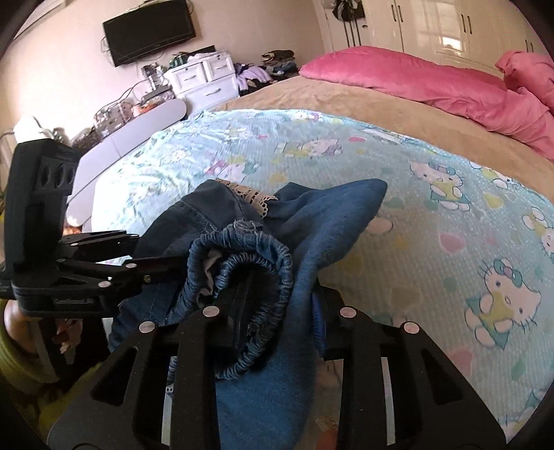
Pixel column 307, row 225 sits 14.8 centimeters from the camera.
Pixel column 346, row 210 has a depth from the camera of 14.0 centimeters.
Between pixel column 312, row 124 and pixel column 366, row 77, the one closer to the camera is pixel column 312, row 124.
